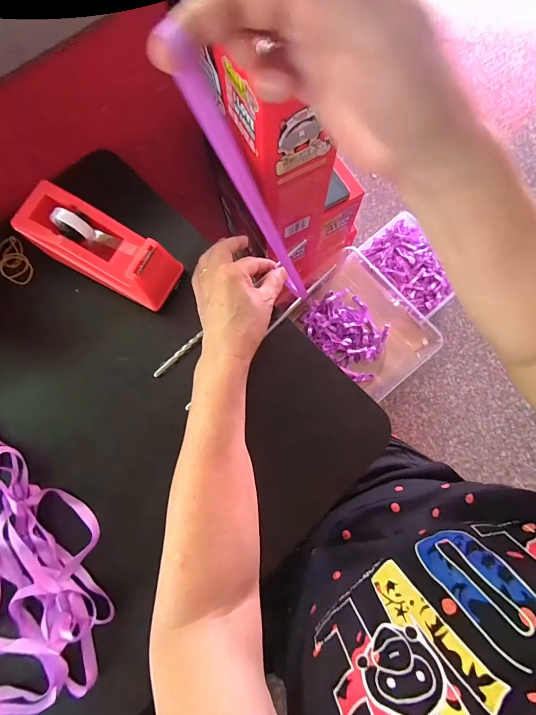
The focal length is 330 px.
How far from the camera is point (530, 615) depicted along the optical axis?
0.633 ft

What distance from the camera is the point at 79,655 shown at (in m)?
0.305

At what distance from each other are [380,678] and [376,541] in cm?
16.5

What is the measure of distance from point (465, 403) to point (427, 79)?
1171 millimetres

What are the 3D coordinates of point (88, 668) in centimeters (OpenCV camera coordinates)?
(-16.3, 28.1, 30.1)

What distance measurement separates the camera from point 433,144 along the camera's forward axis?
0.156 meters

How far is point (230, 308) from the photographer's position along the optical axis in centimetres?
30.4

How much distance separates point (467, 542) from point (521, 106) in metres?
1.948

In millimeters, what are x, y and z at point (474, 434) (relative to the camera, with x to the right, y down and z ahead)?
(674, 250, 1087)

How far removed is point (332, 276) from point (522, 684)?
79.7cm

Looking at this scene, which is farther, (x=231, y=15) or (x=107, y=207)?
(x=107, y=207)

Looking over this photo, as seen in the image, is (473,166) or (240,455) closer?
(473,166)

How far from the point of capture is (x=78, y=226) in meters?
0.318

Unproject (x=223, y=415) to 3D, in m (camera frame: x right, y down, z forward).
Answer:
(-0.038, 0.050, 0.288)

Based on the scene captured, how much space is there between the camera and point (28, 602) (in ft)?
1.024

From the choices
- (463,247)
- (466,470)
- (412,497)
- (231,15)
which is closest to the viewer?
(231,15)

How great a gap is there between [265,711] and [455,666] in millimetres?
122

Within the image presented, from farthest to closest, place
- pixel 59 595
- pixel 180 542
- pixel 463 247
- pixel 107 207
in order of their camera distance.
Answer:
pixel 107 207 → pixel 59 595 → pixel 180 542 → pixel 463 247

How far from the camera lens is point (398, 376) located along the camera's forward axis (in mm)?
825

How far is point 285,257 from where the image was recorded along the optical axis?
0.974 feet

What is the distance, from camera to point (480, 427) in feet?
3.568

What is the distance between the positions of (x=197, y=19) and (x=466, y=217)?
16.7 cm

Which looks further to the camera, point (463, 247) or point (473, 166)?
point (463, 247)
